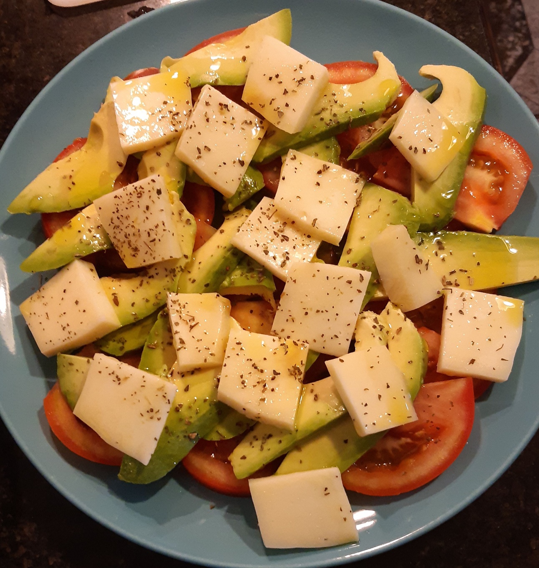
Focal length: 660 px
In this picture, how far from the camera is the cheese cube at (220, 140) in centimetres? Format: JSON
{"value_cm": 29.2}

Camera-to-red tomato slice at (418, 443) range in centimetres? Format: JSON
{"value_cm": 29.5}

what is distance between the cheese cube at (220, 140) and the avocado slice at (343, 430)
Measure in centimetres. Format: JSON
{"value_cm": 13.7}

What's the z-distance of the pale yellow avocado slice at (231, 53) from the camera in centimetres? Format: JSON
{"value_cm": 30.5}

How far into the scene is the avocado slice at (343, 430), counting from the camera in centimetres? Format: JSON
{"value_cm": 28.5}

